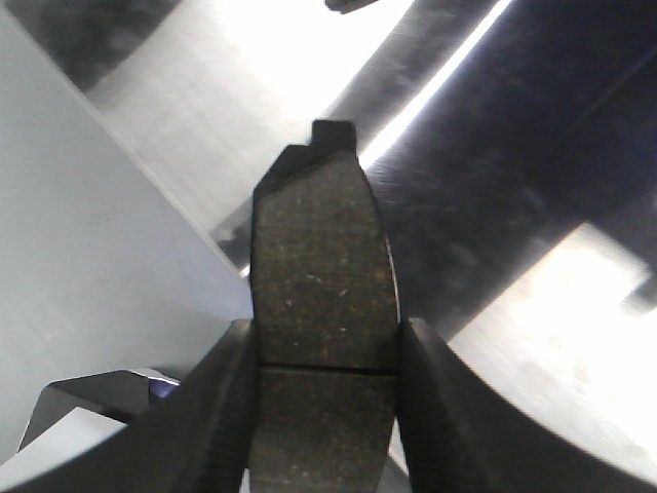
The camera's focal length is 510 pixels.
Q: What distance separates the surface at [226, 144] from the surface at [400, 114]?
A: around 0.098 meters
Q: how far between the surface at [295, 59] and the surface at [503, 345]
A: around 0.191 meters
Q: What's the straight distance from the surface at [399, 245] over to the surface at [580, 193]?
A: around 0.096 meters
